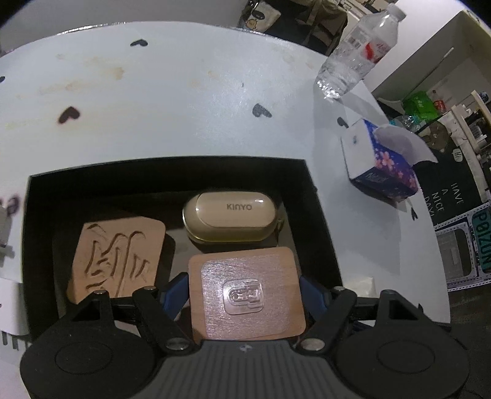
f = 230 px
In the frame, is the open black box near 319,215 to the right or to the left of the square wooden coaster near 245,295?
right
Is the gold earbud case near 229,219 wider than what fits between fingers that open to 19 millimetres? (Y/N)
Y
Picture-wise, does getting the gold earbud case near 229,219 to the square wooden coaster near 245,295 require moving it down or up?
down
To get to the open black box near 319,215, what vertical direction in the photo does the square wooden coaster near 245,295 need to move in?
up
